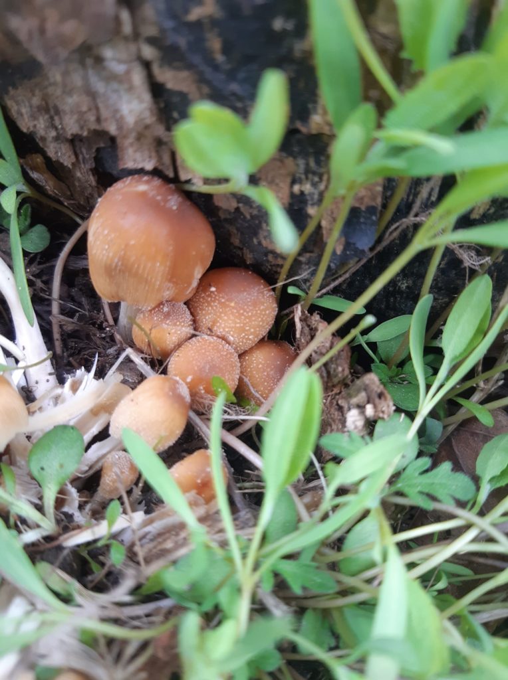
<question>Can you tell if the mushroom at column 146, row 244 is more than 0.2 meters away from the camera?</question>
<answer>no</answer>
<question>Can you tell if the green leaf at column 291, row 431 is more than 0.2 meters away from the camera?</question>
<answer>no</answer>
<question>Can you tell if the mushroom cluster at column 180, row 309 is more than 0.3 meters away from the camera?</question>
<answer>no</answer>
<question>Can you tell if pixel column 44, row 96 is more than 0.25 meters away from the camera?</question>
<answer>no</answer>
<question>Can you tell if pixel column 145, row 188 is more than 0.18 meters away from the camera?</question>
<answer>no</answer>
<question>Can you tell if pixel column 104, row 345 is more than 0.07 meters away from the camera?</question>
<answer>yes</answer>
